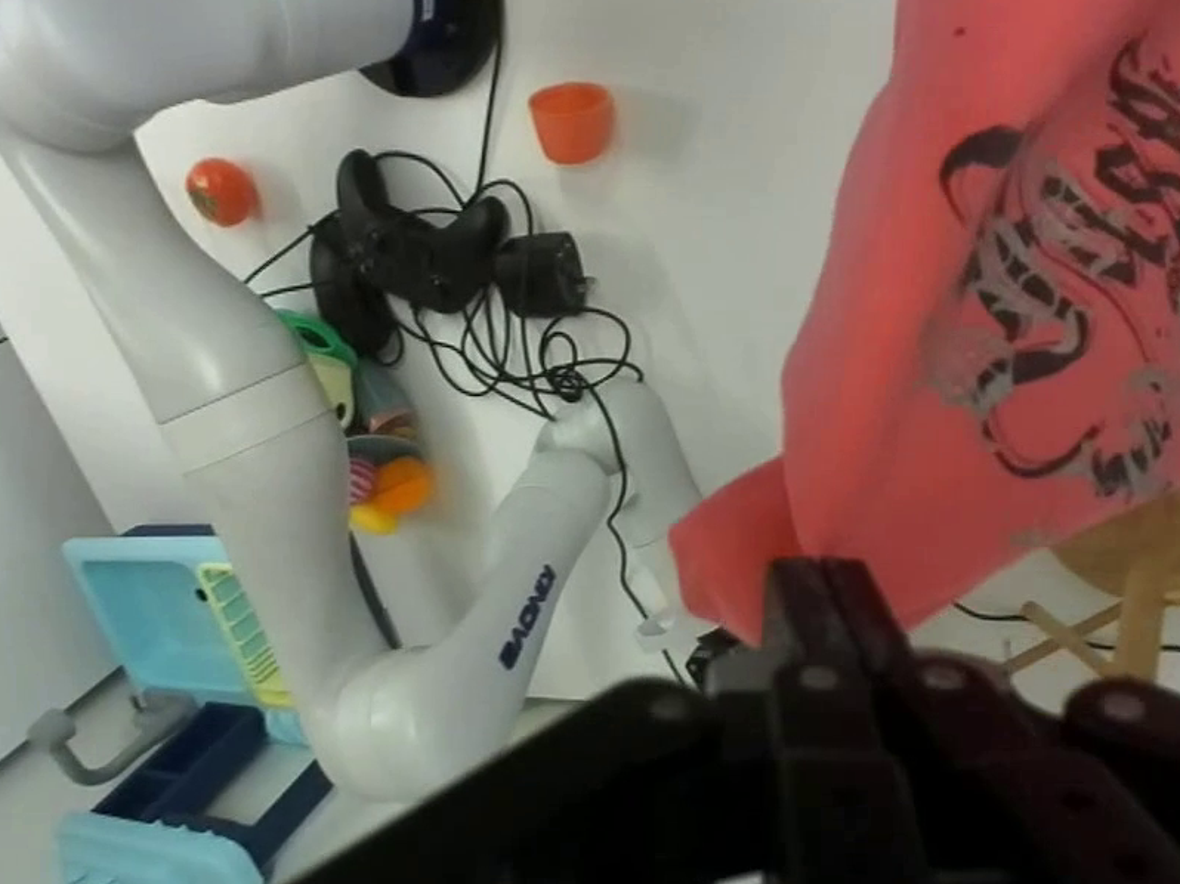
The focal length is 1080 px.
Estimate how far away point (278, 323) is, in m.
0.629
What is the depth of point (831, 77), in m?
0.712
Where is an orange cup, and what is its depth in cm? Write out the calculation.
Position in the image: (571, 108)
Edge pixels: (572, 83), (572, 164)
Size in the image = 164 - 83 = 81 px
True size ≈ 6.0 cm
Distance from the camera = focal length × true size / size in the image = 1080 × 6.0 / 81 = 80.0 cm
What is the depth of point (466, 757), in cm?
63.9
